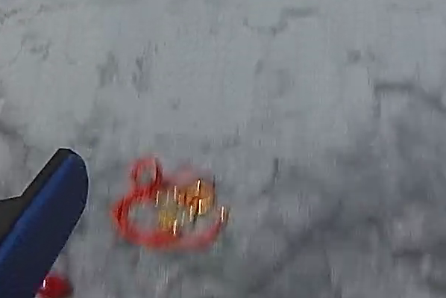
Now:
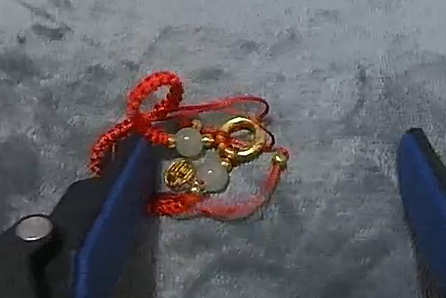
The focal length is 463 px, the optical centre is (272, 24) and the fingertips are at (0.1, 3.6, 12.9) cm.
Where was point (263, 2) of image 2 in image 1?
[219, 118]
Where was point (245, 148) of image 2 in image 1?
[202, 205]
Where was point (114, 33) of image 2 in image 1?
[127, 139]
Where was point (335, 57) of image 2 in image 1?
[260, 152]
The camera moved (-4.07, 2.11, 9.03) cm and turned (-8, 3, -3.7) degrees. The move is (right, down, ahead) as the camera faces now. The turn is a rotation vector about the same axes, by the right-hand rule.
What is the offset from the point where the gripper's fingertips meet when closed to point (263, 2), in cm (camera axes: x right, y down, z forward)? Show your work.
Same point in image 1: (219, 118)
Lens distortion: small
With the camera's turn undone = (219, 118) rotated by (8, -3, 3.7) degrees = (192, 48)
Disparity in x = 192 − 263 = -71 px
Pixels from centre = 192 − 272 = -80 px
Depth = (focal length × move right − pixels from centre × move ahead) / disparity = (463 × (-4.07) − (-80) × 9.03) / (-71) = (-1884.41 − (-722.4)) / (-71) = -1162.01 / (-71) = 16.4 cm
Right of the camera = (x − centre x) × depth / focal length = (263 − 272) × 16.4 / 463 = -0.3 cm
Down from the camera = (y − centre y) × depth / focal length = (2 − 24) × 16.4 / 463 = -0.8 cm
From the fingertips = (right, down, depth) − fingertips = (-0.3, -0.8, 16.4) − (0.1, 3.6, 12.9) = (-0.4, -4.4, 3.5) cm
Is that point where the fingertips would close? no
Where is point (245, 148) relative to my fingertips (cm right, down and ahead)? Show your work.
Same point in image 1: (202, 205)
Lens distortion: too large to triangulate
Estimated depth ≈ 12.1 cm
Right of the camera = (x − centre x) × depth / focal length = (245 − 272) × 12.1 / 463 = -0.7 cm
Down from the camera = (y − centre y) × depth / focal length = (148 − 24) × 12.1 / 463 = 3.2 cm
From the fingertips = (right, down, depth) − fingertips = (-0.7, 3.2, 12.1) − (0.1, 3.6, 12.9) = (-0.8, -0.4, -0.8) cm
Is that point where the fingertips would close? yes
